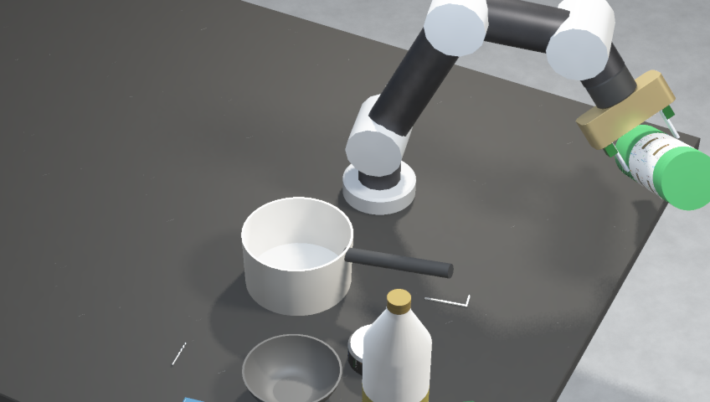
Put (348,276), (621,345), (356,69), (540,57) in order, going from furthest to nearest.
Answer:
(540,57)
(621,345)
(356,69)
(348,276)

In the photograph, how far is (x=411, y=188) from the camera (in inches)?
96.89

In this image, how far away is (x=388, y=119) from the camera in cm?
235.6

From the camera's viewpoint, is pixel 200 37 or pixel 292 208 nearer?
pixel 292 208

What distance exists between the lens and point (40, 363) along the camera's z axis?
7.213 ft

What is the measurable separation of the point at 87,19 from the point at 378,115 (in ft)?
2.601

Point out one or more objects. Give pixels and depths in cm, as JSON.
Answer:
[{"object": "bowl", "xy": [291, 369], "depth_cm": 218.4}, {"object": "bottle", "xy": [666, 167], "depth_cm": 216.3}]

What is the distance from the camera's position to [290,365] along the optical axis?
218.5 cm

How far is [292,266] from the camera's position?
2.356 metres

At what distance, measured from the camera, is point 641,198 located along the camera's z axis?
249.6 centimetres

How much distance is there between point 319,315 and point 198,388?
0.752 ft

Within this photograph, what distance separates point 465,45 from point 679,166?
358 mm

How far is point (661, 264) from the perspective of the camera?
3.283m

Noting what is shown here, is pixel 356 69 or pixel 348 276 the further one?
pixel 356 69

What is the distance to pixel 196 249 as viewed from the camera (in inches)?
94.15

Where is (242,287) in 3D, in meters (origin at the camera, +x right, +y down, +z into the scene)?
(-0.175, 0.134, 2.324)

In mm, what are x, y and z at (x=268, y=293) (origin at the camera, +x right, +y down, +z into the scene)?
(-131, 140, 2263)
